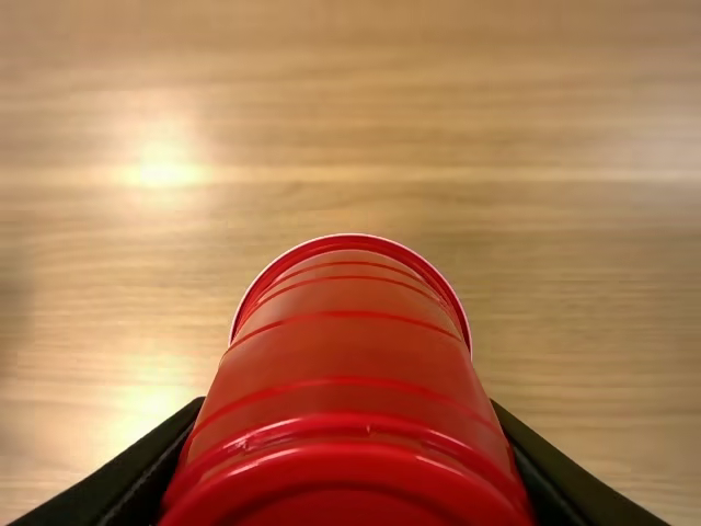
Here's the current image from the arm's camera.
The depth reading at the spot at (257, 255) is twenty-eight centimetres.
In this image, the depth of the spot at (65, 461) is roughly twenty-seven centimetres.
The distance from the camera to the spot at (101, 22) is thirty-one centimetres.
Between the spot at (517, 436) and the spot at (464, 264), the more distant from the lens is the spot at (464, 264).
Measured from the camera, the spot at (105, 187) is twenty-nine centimetres away.
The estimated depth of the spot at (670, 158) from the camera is twenty-eight centimetres.
